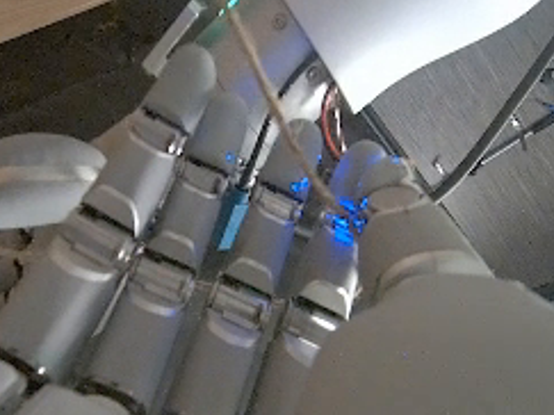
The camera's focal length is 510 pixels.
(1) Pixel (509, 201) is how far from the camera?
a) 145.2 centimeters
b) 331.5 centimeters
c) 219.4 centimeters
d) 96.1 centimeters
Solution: c
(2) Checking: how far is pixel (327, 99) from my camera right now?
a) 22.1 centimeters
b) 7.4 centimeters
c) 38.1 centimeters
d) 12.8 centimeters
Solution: a
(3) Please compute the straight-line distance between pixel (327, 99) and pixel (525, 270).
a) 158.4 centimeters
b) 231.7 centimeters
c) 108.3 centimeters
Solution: b
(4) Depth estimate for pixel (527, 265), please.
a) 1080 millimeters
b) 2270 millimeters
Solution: b
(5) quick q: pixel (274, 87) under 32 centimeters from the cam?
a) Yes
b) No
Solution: a
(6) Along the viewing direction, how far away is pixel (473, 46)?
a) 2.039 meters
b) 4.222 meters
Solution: a
